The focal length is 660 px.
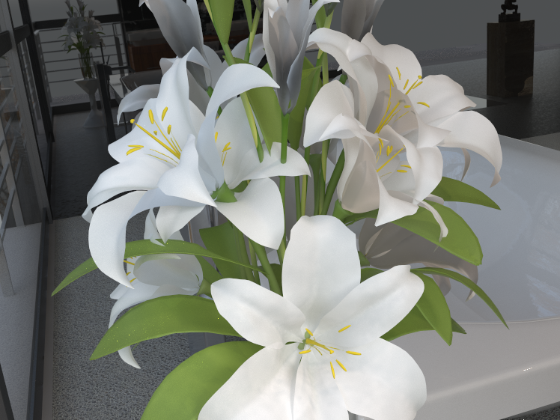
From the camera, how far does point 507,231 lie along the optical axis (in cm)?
238

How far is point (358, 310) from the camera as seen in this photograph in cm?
58

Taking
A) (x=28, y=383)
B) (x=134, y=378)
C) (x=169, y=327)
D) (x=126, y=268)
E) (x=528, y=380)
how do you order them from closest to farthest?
(x=169, y=327), (x=528, y=380), (x=134, y=378), (x=28, y=383), (x=126, y=268)

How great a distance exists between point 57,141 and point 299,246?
11.4 ft

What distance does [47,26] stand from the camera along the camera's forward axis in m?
3.60

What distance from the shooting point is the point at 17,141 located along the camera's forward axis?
4.09m

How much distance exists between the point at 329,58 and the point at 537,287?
2369 millimetres

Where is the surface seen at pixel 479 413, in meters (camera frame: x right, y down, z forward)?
(0.33, 0.34, 1.11)

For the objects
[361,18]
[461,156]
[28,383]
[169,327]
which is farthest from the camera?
[461,156]

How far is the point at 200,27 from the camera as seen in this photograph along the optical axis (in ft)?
2.19

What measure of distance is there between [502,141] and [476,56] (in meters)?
2.01

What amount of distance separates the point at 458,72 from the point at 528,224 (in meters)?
2.39

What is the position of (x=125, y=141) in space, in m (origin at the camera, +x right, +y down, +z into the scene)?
(-0.15, -0.07, 0.64)

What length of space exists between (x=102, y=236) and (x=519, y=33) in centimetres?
452

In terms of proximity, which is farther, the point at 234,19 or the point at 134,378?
the point at 234,19

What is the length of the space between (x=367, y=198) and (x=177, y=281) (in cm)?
25

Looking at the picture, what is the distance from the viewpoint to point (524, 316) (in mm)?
2159

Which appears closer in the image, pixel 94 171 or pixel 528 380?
pixel 528 380

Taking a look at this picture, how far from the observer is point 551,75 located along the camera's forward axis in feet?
15.3

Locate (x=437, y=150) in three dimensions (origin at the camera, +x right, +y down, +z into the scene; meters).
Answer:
(0.14, -0.05, 0.60)

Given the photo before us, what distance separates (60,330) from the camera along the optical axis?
2532 mm

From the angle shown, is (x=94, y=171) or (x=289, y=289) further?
(x=94, y=171)

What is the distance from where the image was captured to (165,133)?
62 centimetres
